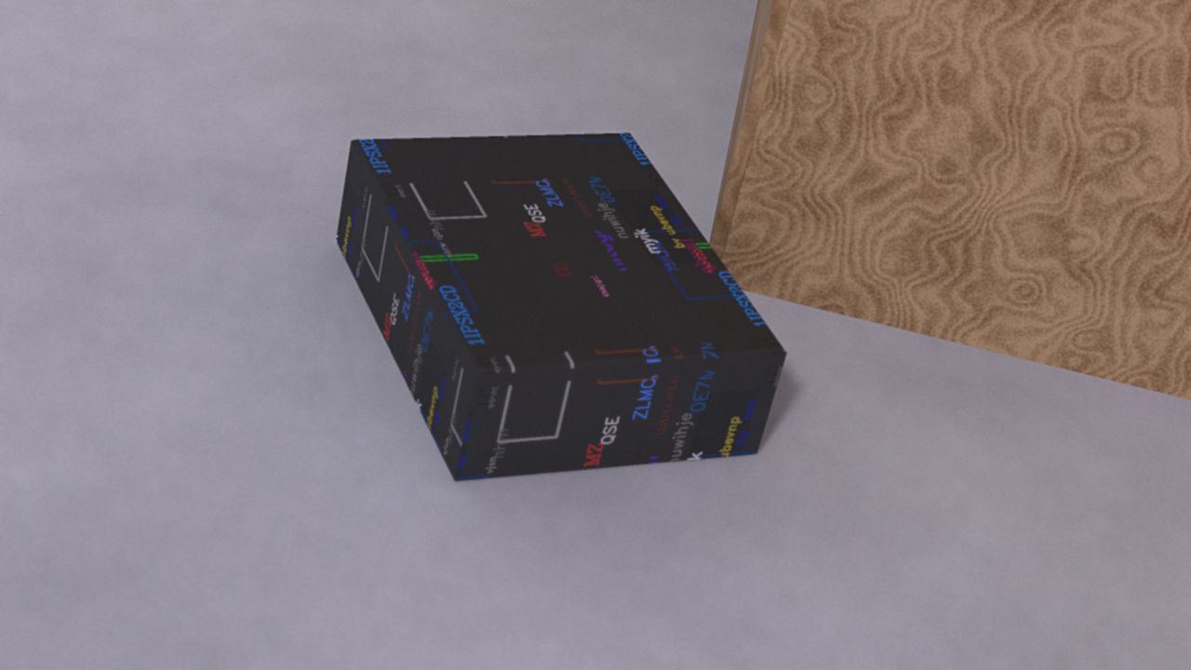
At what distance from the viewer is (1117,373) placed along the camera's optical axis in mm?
546

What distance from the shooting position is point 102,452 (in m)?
0.451

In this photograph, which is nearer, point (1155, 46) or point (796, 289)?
point (1155, 46)

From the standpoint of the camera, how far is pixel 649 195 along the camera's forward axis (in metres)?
0.519

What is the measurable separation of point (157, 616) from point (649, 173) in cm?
17.3

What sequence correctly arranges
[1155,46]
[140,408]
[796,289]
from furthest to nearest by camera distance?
[796,289] > [1155,46] > [140,408]

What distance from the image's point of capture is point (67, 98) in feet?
1.844

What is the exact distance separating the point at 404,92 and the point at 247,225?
8.5 cm

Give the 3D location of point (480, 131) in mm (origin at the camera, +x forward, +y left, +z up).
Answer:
(589, 30, 54)

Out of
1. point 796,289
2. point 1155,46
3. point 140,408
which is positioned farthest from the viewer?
point 796,289

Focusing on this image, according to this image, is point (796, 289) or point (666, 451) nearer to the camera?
point (666, 451)

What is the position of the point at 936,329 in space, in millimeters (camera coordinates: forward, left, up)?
(547, -84, 1)

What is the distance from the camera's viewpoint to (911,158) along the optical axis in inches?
20.59

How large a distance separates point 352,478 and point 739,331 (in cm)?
8.9

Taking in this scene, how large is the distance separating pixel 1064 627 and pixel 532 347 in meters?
0.126

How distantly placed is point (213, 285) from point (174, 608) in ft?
0.358

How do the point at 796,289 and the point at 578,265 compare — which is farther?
the point at 796,289

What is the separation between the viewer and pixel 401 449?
471mm

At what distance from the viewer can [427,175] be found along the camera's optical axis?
19.97 inches

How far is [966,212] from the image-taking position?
529 mm

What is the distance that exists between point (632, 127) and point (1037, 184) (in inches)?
5.06

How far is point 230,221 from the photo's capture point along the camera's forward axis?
53.0cm

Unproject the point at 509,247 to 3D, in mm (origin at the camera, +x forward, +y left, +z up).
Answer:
(489, 19, 19)
